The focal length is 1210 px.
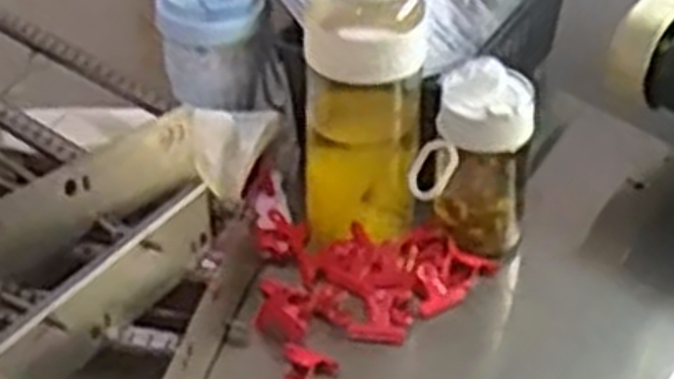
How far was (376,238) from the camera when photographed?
92.7cm

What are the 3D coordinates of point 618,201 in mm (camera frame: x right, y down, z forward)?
(245, 11, 1052)

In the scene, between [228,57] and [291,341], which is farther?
[228,57]

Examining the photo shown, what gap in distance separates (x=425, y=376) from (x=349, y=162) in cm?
18.1

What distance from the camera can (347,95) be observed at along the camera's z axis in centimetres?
92.8

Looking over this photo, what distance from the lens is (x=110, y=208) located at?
2.503ft

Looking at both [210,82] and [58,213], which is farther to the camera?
[210,82]

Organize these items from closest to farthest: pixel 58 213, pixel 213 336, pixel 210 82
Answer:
pixel 58 213 → pixel 213 336 → pixel 210 82

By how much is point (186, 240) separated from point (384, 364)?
0.750 ft

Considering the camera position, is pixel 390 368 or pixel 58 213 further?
pixel 390 368

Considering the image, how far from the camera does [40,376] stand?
711 millimetres

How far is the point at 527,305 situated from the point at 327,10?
34.3 cm

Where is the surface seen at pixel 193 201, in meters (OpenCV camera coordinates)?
(-0.094, 0.008, 0.794)

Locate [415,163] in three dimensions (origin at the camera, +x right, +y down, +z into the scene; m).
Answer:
(0.058, -0.019, 0.888)

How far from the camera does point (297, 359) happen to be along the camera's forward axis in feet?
2.683

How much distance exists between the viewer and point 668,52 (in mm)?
939

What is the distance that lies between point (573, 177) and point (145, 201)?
1.798ft

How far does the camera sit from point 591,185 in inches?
46.60

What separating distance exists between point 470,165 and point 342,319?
0.160m

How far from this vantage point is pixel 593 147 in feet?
3.933

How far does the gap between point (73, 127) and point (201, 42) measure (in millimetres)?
150

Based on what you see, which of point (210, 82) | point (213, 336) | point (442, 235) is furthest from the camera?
point (210, 82)

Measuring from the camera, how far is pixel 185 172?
79.9 cm
